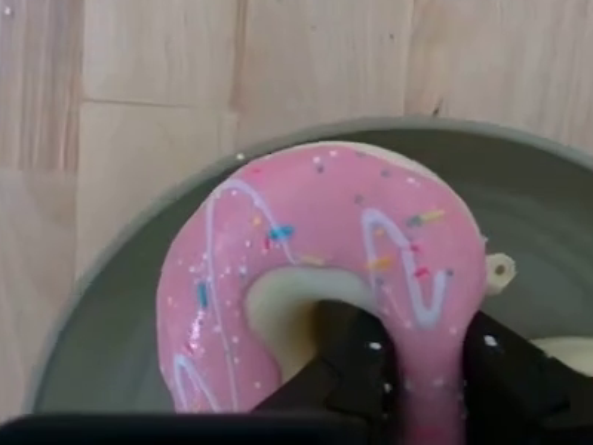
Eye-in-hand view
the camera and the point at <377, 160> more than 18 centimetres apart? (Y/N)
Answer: N
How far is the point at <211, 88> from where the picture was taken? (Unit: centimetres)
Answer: roughly 14.1 centimetres
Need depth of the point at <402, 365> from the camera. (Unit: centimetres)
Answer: roughly 8.3 centimetres
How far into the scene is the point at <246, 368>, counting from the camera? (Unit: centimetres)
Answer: roughly 9.9 centimetres
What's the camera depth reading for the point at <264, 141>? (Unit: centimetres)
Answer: roughly 13.8 centimetres
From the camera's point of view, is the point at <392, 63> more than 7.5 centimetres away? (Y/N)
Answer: Y
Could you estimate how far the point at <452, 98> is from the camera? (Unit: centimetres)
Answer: roughly 12.7 centimetres
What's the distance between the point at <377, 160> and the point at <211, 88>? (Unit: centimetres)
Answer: roughly 7.0 centimetres
